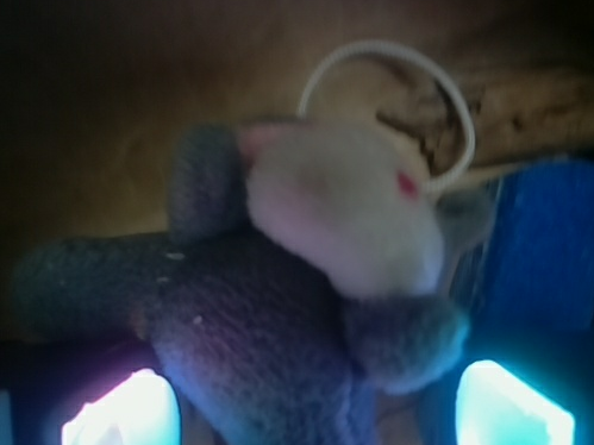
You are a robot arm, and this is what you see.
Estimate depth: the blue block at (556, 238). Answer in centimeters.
7.9
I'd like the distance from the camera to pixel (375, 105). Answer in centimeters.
8.8
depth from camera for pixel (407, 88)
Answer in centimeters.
8.7
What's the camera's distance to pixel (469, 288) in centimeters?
8.5
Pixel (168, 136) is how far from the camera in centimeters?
8.1
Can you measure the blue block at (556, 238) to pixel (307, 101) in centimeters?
6.0
